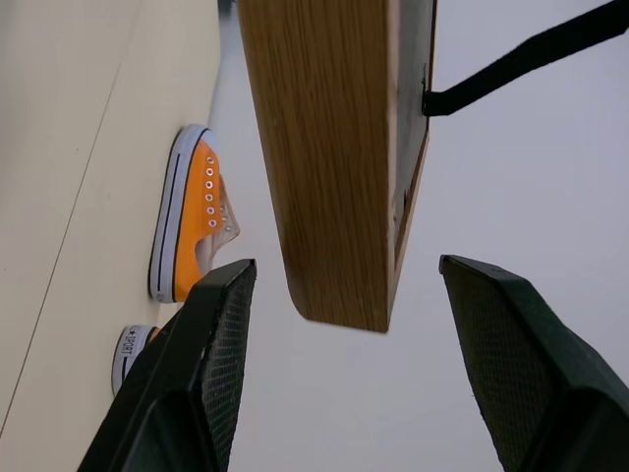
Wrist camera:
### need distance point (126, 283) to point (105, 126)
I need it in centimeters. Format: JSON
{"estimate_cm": 14.3}

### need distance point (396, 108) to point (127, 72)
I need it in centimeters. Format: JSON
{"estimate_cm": 33.0}

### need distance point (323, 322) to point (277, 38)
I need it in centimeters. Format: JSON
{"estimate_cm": 7.6}

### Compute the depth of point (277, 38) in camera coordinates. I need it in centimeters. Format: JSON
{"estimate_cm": 7.1}

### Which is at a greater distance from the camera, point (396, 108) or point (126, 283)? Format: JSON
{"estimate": "point (126, 283)"}

